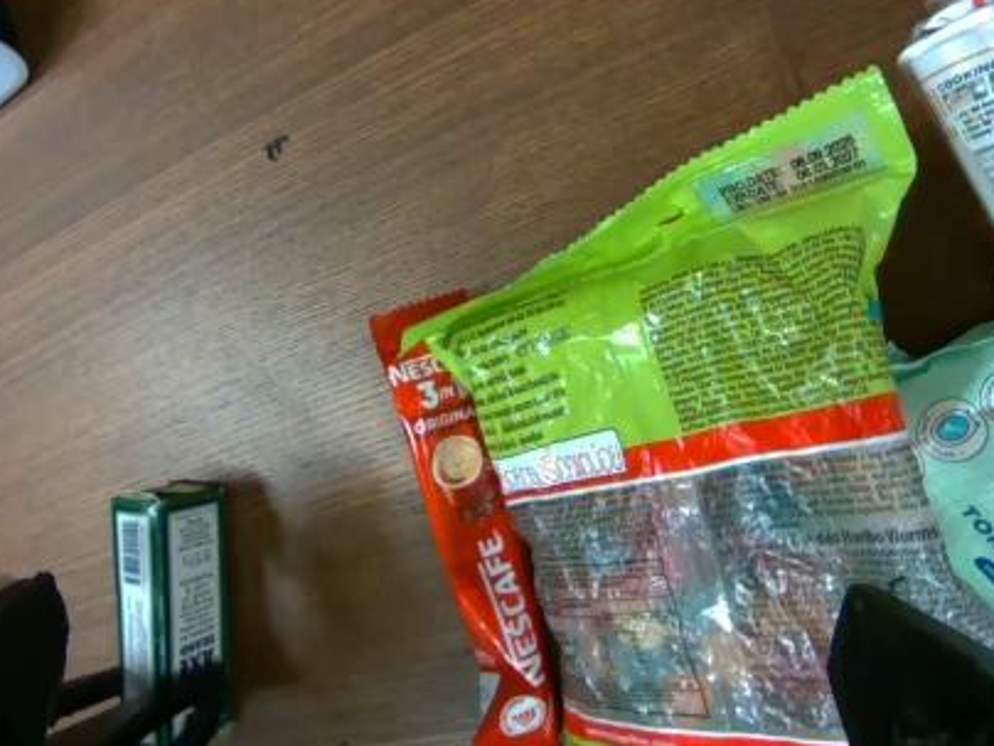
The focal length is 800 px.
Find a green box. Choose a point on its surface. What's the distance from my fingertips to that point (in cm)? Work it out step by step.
Where the fingertips would meet: at (445, 621), depth ≈ 9.5 cm
Green box: at (168, 523), depth ≈ 27.7 cm
Ahead = object depth − fingertip depth = 27.7 − 9.5 = 18.2 cm
Right of the fingertips ≈ -9.7 cm
Down from the fingertips ≈ 3.3 cm
Straight-line distance = √(ahead² + right² + down²) = √(18.2² + (-9.7)² + 3.3²) = 20.9 cm
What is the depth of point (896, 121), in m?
0.177
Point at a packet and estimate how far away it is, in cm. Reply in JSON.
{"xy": [441, 424], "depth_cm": 25.4}
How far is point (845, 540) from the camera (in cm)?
17.5
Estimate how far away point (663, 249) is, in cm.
20.4
